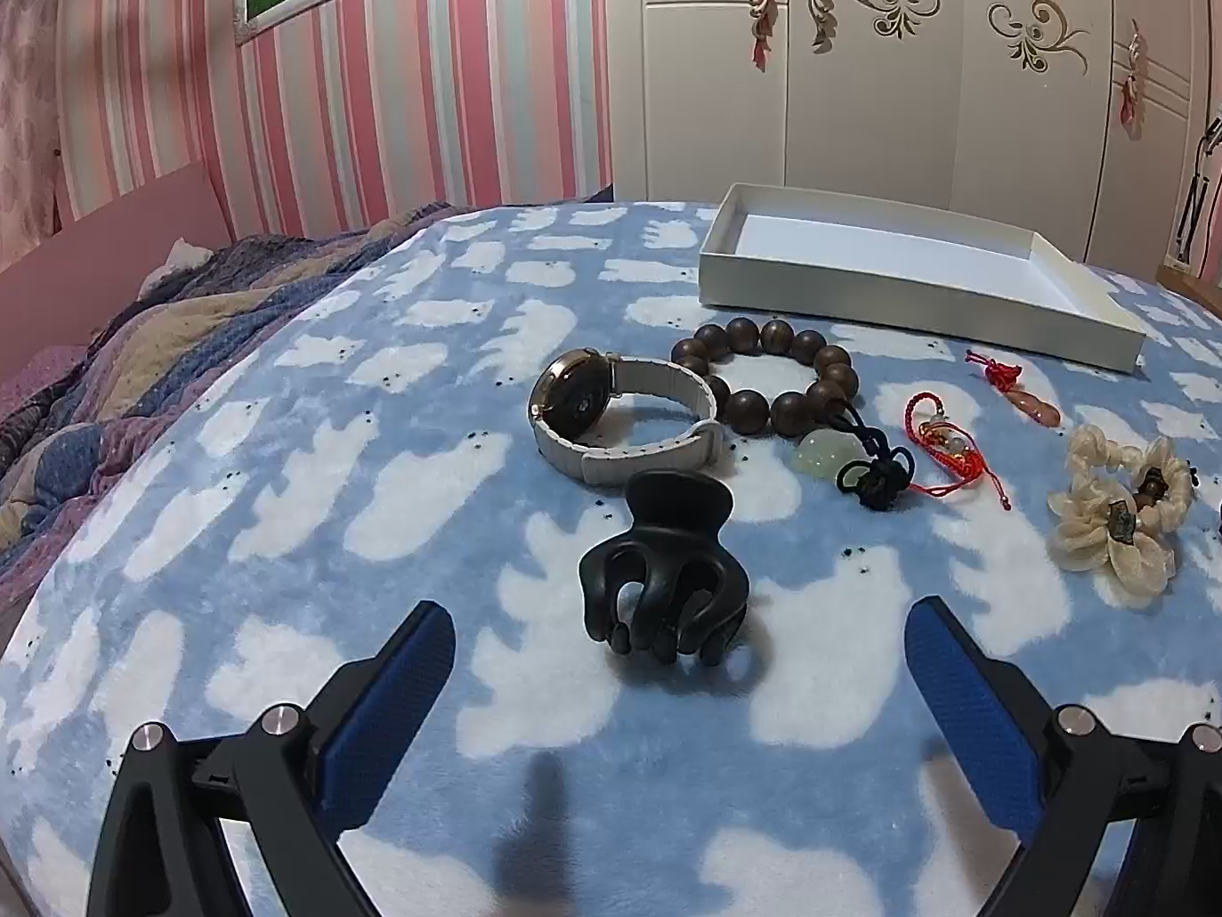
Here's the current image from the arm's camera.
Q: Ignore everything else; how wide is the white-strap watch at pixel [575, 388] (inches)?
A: about 3.1in
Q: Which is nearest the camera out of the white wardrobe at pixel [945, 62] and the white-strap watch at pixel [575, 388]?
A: the white-strap watch
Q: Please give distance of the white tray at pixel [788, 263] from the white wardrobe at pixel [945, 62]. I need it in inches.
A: about 42.2in
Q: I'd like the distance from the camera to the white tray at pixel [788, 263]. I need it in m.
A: about 0.318m
